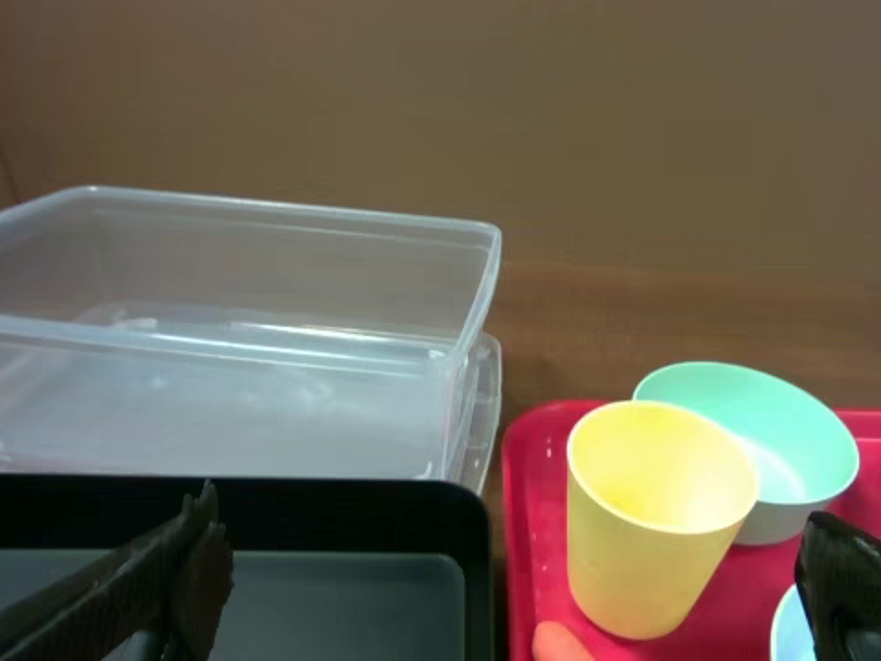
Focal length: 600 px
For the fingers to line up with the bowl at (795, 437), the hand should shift one hundred seventy-five millimetres right.
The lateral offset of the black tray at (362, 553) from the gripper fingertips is seventy-three millimetres left.
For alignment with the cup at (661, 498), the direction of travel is right.
